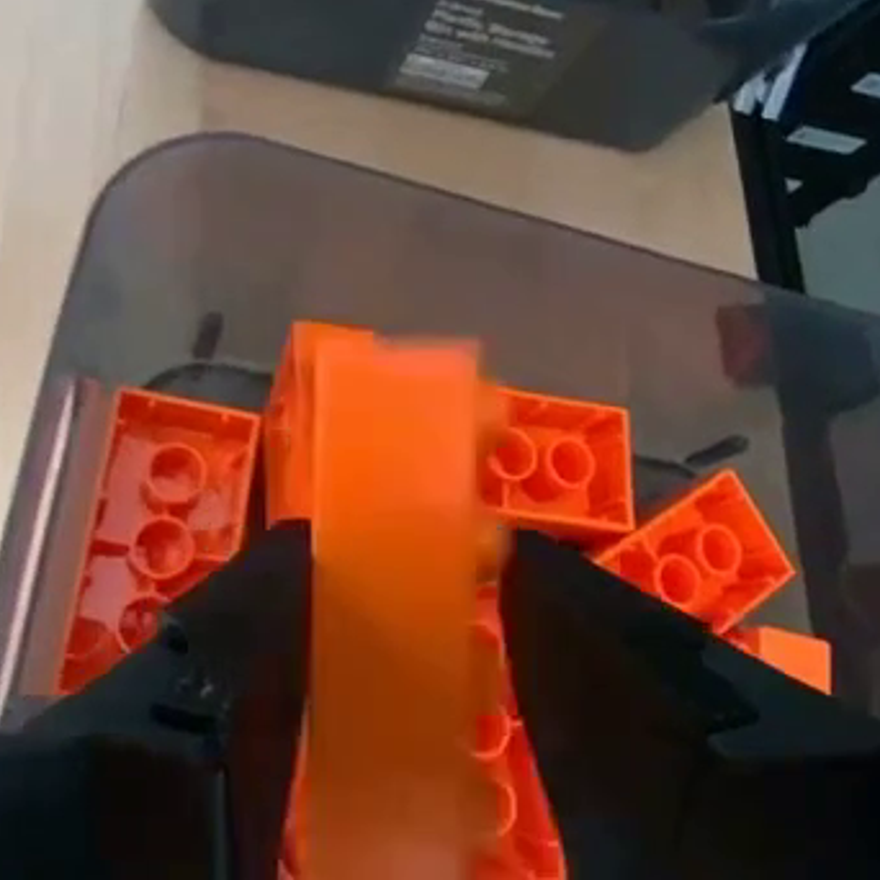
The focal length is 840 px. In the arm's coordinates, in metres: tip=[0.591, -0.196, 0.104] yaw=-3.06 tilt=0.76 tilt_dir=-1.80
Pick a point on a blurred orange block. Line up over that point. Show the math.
Blurred orange block: pixel (389, 572)
Where the gripper would land: (415, 570)
Offset right in the image ≈ -0.008 m
Offset up in the image ≈ -0.002 m
Image right, in the arm's axes = (cos(yaw), sin(yaw)) = (cos(-3.06), sin(-3.06)) = (-0.997, -0.082)
Image up, in the arm's axes = (-sin(yaw), cos(yaw)) = (0.082, -0.997)
Move = offset right * image right + offset up * image up = -0.008 * (-0.997, -0.082) + (-0.002) * (0.082, -0.997) = (0.008, 0.003) m
New position = tip + move = (0.591, -0.196) + (0.008, 0.003) = (0.599, -0.193) m
Length of the move = sqrt(0.008^2 + 0.003^2) = 0.009 m
Lined up before the move (within 0.02 m)? 0.009 < 0.02, so yes
